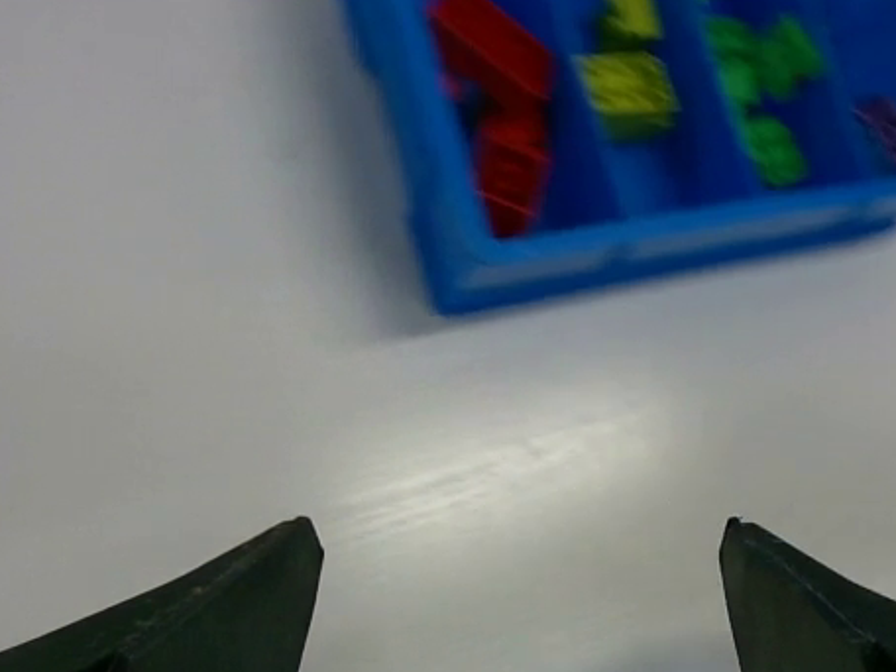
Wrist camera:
With respect to the gripper tips, the lateral displacement of the bright-blue compartmented plastic tray at pixel x=704, y=224 is 0.077 meters to the right.
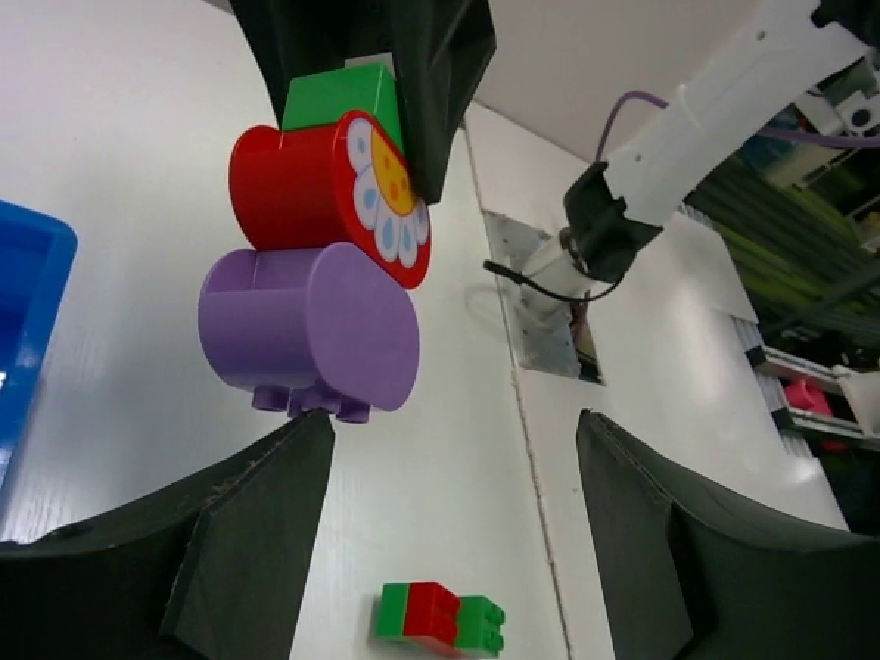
With respect to the gripper tips, the lateral displacement of the blue tray at pixel x=37, y=243 is 0.210 meters to the left.
